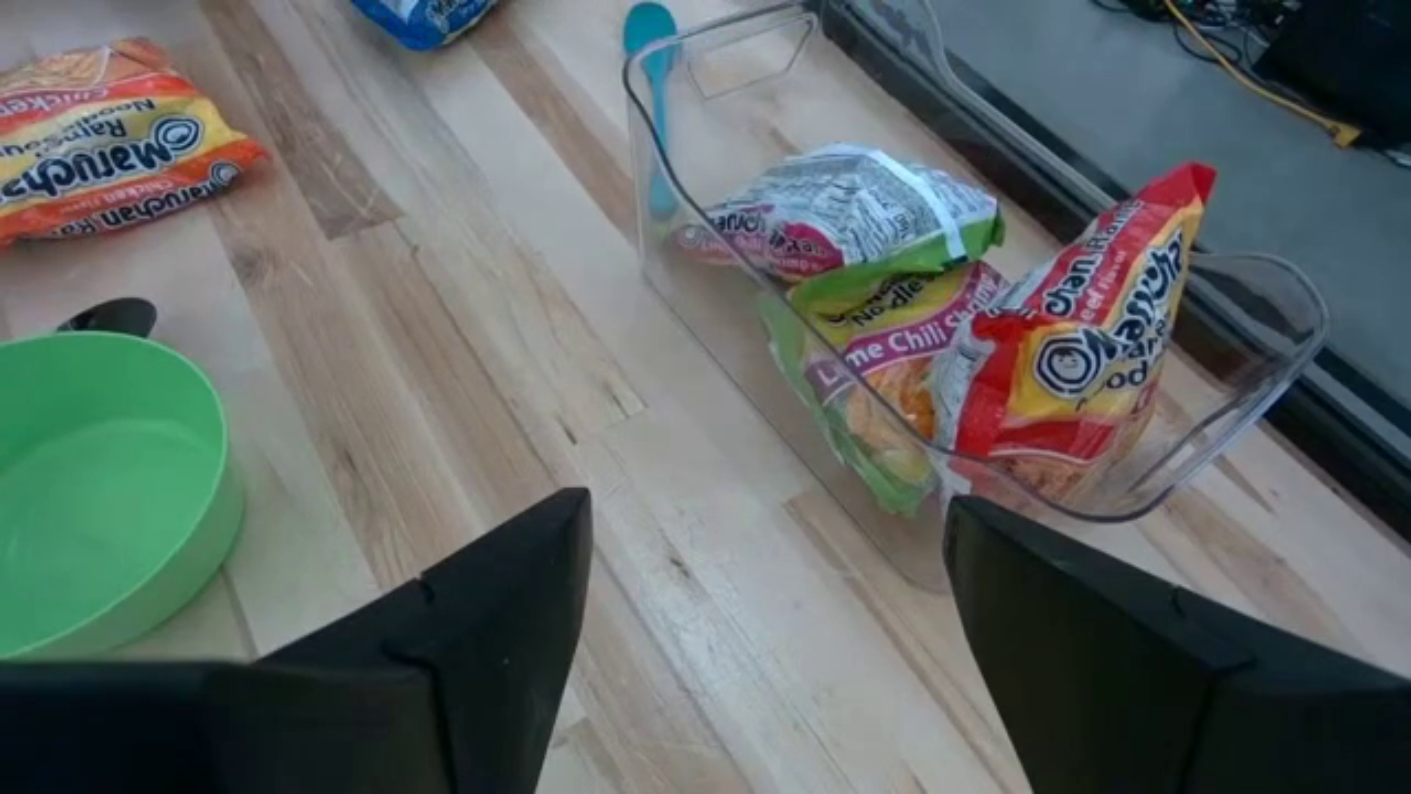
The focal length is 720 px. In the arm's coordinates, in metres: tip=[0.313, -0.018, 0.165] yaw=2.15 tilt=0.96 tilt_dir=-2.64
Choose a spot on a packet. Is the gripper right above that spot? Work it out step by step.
Packet: at (120, 146)
Where the gripper would land: (682, 732)
Error right in the image: about -0.273 m
Error up in the image: about 0.241 m
Image right, in the arm's axes = (cos(yaw), sin(yaw)) = (cos(2.15), sin(2.15)) = (-0.547, 0.837)
Image up, in the arm's axes = (-sin(yaw), cos(yaw)) = (-0.837, -0.547)
Move = error right * image right + error up * image up = -0.273 * (-0.547, 0.837) + 0.241 * (-0.837, -0.547) = (-0.052, -0.360) m
Target = tip + move = (0.313, -0.018) + (-0.052, -0.360) = (0.261, -0.378) m
Length of the move = sqrt((-0.052)^2 + (-0.360)^2) = 0.364 m
Lined up (within 0.02 m)? 0.364 >= 0.02, so no
